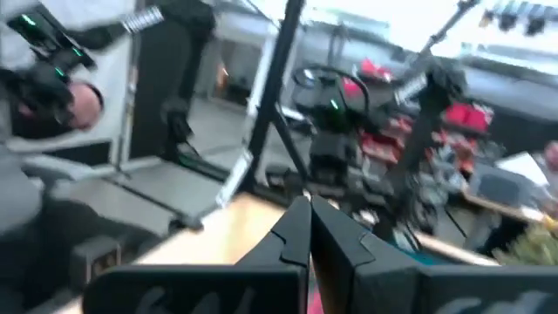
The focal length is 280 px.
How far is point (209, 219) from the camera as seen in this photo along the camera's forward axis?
0.56 metres

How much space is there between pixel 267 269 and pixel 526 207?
100.42 inches

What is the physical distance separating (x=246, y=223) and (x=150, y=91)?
7.136ft

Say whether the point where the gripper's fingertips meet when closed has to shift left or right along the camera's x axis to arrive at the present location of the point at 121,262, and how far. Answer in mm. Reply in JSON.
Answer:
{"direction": "left", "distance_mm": 224}

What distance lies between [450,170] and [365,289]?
2254 mm

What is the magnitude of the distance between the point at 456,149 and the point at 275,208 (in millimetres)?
1790

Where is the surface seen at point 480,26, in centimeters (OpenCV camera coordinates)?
(247.4, -162.2, 344.9)

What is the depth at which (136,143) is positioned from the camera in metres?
2.48

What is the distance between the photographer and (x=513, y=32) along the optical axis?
3375mm

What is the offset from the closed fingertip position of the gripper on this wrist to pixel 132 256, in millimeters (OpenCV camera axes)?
(-220, 122, 291)

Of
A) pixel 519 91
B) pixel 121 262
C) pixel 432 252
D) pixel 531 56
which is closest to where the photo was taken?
pixel 121 262

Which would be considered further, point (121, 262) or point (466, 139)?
point (466, 139)

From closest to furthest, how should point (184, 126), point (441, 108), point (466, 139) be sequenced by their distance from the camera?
1. point (441, 108)
2. point (184, 126)
3. point (466, 139)

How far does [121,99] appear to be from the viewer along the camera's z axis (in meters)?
2.21

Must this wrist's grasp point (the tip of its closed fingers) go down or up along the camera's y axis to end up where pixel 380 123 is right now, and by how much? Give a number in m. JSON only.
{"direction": "up", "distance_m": 0.077}

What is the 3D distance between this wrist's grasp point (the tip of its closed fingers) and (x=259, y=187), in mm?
643

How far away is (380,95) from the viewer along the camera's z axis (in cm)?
48.3

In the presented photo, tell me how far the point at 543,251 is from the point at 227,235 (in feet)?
1.59

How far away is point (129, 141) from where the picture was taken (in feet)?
7.88

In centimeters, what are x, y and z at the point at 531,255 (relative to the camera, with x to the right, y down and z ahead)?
(36.6, 14.2, 40.8)

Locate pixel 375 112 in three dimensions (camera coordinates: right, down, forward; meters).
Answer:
(0.156, -0.074, 0.463)

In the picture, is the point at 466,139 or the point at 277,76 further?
the point at 466,139

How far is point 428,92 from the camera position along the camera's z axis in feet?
1.89

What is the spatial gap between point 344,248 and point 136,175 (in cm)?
272.1

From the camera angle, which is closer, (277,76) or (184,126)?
(277,76)

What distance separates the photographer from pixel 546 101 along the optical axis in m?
3.72

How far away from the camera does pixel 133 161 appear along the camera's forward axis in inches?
99.47
